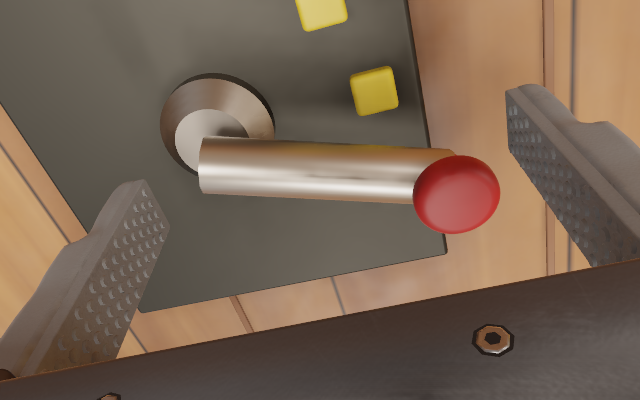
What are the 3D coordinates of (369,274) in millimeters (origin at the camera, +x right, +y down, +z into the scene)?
(26, 39, 254)

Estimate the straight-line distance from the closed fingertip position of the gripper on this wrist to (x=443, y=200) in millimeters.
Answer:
40

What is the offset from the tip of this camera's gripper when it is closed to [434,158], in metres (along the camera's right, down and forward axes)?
(0.037, -0.003, 0.012)

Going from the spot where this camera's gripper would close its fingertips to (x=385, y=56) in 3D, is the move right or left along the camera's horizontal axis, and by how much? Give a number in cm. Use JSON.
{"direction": "right", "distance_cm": 2.3}

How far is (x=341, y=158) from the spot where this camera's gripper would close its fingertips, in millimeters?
11

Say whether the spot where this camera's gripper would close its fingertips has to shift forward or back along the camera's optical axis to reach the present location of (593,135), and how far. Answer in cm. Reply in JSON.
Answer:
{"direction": "back", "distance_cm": 4.4}

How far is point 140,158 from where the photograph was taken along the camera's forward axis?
0.203 meters

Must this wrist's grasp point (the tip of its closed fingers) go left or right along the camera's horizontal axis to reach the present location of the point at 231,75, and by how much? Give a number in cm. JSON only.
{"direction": "left", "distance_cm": 3.4}

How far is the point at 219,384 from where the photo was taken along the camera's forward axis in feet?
0.206

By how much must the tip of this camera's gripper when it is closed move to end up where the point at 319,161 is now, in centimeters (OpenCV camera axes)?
(-0.1, -0.1, 0.9)

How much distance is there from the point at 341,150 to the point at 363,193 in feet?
0.053

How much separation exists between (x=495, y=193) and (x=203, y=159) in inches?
3.73

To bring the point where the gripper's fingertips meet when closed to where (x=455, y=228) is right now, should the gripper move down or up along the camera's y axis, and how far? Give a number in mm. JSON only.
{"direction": "down", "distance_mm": 21}

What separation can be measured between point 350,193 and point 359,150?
0.048 feet

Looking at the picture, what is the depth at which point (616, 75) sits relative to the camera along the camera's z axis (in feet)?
0.637

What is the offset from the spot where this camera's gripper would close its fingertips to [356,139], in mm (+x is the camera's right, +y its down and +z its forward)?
(14, -13, 45)

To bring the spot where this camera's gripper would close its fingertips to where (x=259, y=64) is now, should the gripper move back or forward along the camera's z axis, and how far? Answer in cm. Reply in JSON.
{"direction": "forward", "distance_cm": 2.8}

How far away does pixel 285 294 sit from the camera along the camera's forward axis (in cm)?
26.2

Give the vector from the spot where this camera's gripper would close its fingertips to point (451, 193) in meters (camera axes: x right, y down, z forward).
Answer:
(0.041, 0.009, 0.003)

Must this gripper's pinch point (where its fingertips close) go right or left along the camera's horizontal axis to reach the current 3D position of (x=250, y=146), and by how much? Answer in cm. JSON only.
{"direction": "left", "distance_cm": 2.4}
